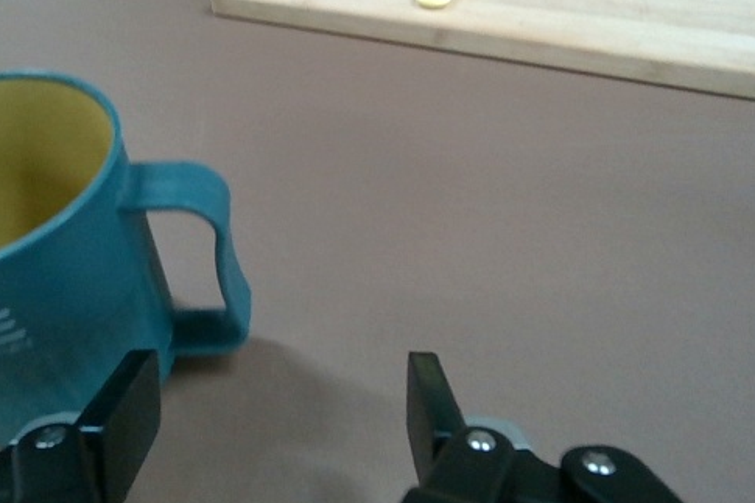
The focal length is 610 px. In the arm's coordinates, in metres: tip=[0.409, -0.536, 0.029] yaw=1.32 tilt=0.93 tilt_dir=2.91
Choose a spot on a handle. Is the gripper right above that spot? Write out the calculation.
Handle: at (184, 187)
Going straight down, the gripper lands at: (292, 458)
Offset right in the image ≈ -0.023 m
Offset up in the image ≈ 0.038 m
Image right, in the arm's axes = (cos(yaw), sin(yaw)) = (cos(1.32), sin(1.32)) = (0.248, 0.969)
Image up, in the arm's axes = (-sin(yaw), cos(yaw)) = (-0.969, 0.248)
Move = offset right · image right + offset up · image up = -0.023 · (0.248, 0.969) + 0.038 · (-0.969, 0.248) = (-0.043, -0.013) m
New position = tip + move = (0.409, -0.536) + (-0.043, -0.013) = (0.366, -0.549) m
Distance to move = √((-0.043)² + (-0.013)²) = 0.045 m
Lined up (within 0.02 m)? 0.045 ≥ 0.02, so no
